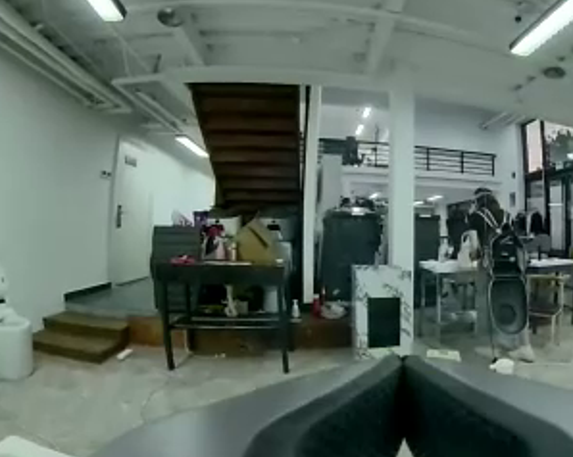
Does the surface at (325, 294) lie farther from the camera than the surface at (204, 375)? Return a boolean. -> True
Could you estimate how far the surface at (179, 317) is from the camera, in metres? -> 2.62 metres
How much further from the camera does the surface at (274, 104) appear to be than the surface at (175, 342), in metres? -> 0.59 metres
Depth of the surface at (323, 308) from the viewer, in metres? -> 2.72 metres
